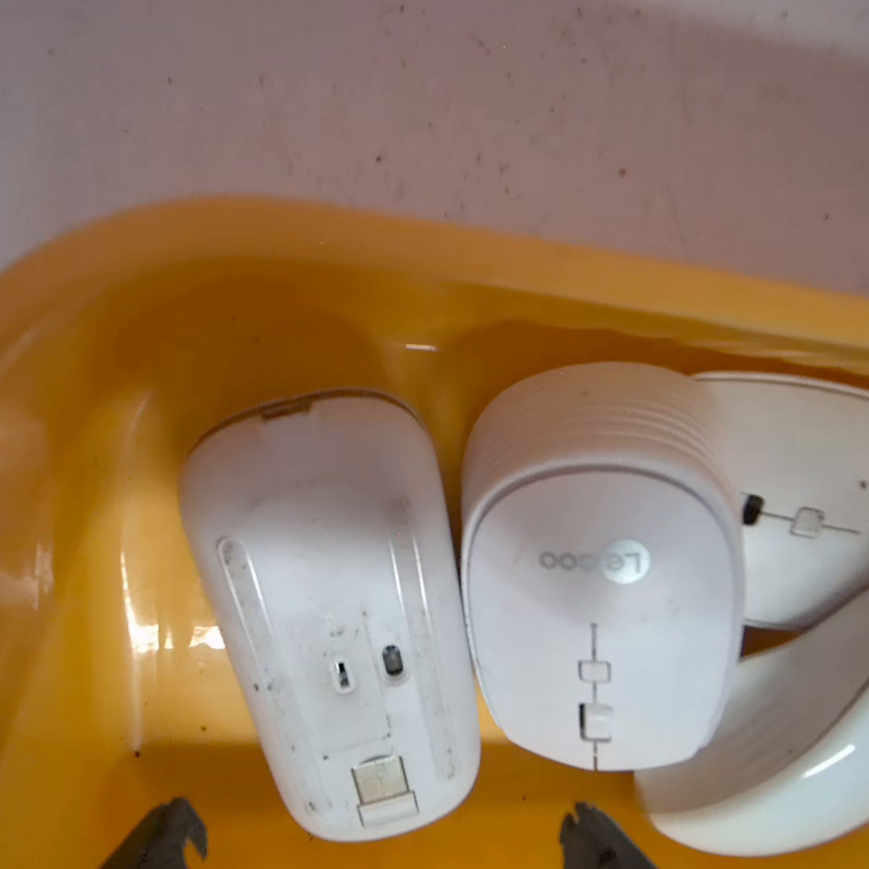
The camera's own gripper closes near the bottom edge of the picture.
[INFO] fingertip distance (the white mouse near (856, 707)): 11.5 cm
